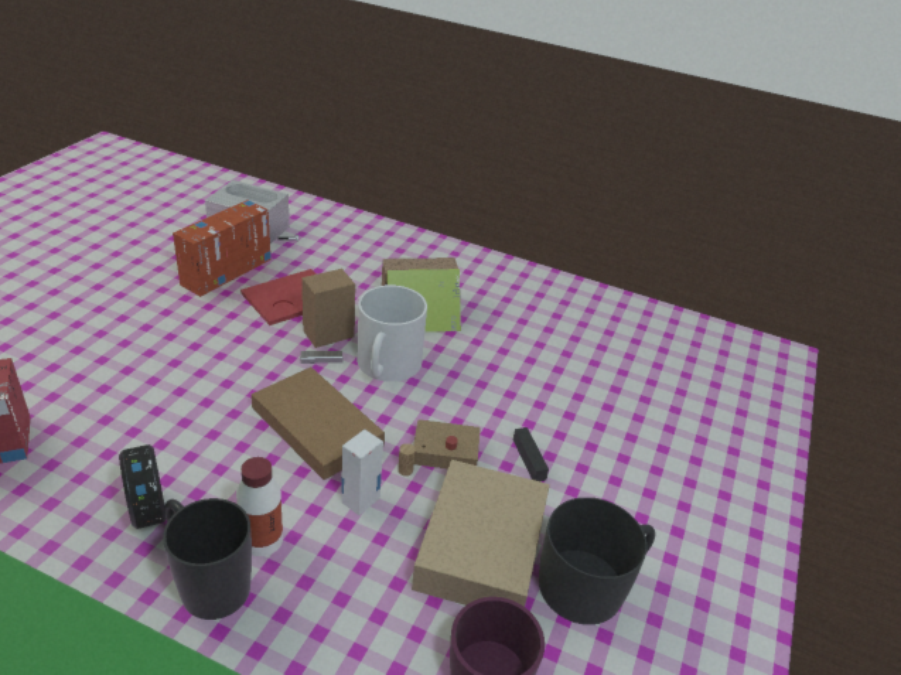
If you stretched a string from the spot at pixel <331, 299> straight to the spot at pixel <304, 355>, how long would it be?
Approximately 8.7 cm

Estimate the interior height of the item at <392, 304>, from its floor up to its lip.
Approximately 9.5 cm

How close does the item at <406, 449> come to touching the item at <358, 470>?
Approximately 4.4 cm

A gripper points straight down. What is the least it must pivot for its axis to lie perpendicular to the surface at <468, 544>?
Approximately 0°

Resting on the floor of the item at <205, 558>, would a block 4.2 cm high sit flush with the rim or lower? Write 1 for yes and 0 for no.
1

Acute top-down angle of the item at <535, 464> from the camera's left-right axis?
Approximately 74°

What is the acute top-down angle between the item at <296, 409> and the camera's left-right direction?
Approximately 47°

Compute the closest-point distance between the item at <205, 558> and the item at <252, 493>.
Approximately 1.2 cm

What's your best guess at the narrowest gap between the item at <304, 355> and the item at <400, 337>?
Approximately 2.1 cm

